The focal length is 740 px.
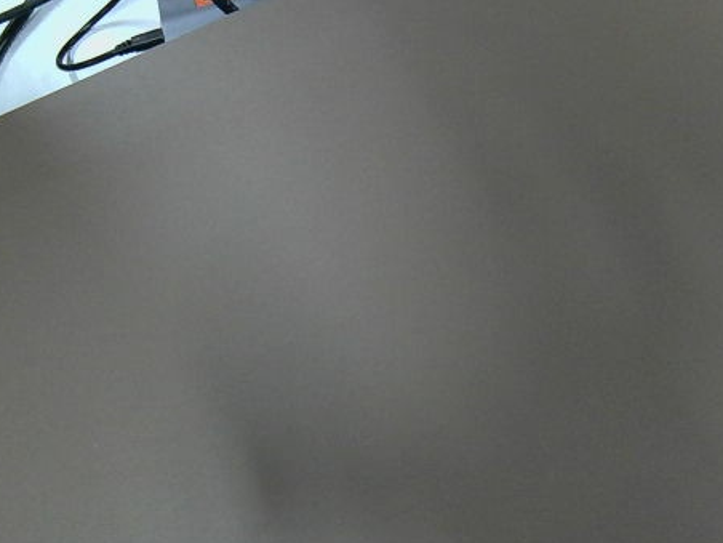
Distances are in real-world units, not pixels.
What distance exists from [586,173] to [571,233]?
0.88 inches

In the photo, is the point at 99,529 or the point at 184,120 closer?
the point at 99,529

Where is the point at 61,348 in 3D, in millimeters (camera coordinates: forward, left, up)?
(260, 107, -28)

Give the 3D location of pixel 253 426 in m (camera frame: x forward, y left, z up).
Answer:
(0.247, 0.036, -0.052)

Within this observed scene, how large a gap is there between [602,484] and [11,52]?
0.347 meters

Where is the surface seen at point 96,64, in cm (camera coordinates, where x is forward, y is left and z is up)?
(36.9, 13.5, 10.5)

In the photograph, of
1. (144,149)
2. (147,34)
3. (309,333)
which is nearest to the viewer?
(309,333)

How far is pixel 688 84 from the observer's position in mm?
269

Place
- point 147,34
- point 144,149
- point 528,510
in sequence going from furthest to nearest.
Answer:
point 147,34 > point 144,149 > point 528,510

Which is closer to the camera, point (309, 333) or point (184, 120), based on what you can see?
point (309, 333)

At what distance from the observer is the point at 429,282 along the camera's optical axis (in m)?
0.256

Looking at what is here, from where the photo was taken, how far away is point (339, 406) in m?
0.247

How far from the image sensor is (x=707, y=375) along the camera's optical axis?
0.790 feet

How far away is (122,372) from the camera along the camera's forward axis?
25.6 centimetres

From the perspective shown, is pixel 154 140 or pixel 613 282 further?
pixel 154 140

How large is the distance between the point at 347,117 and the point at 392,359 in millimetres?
92

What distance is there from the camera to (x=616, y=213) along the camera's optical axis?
258mm

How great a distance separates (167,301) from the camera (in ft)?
0.859

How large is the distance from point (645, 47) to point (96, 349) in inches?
8.85

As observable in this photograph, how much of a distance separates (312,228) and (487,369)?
0.077 meters

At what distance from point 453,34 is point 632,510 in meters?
0.176

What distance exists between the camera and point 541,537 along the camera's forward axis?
0.231 m

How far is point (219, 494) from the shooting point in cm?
24.2
